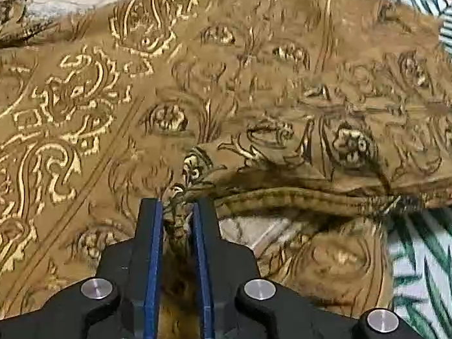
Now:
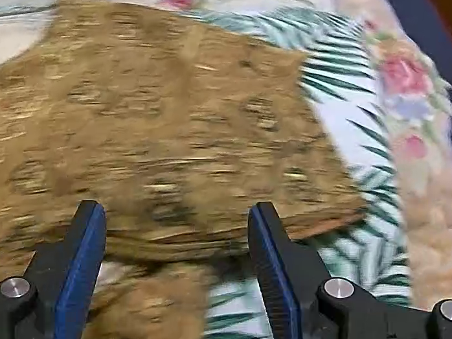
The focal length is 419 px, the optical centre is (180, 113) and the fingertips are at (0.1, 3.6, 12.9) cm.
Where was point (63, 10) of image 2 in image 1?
out of view
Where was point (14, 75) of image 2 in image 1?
[134, 12]
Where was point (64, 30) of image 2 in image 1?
out of view
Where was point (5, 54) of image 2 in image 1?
out of view
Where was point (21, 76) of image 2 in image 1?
[141, 13]
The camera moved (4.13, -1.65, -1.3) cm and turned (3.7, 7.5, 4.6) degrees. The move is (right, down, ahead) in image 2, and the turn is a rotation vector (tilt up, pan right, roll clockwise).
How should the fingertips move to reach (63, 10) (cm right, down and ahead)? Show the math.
Same point in image 1: out of view, so can't triangulate
Estimated depth: about 28.5 cm
Right of the camera: about -8.4 cm
Down from the camera: about -7.4 cm
From the fingertips = (right, down, depth) - fingertips = (-8.4, -7.4, 28.5) - (0.1, 3.6, 12.9) = (-8.5, -11.0, 15.6) cm
Between the fingers? no
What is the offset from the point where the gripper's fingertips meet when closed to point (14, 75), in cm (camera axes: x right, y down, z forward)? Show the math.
Same point in image 1: (134, 12)
Lens distortion: too large to triangulate
Estimated depth: about 23.2 cm
Right of the camera: about -9.8 cm
Down from the camera: about -2.2 cm
From the fingertips = (right, down, depth) - fingertips = (-9.8, -2.2, 23.2) - (0.1, 3.6, 12.9) = (-9.9, -5.8, 10.3) cm
Between the fingers? no
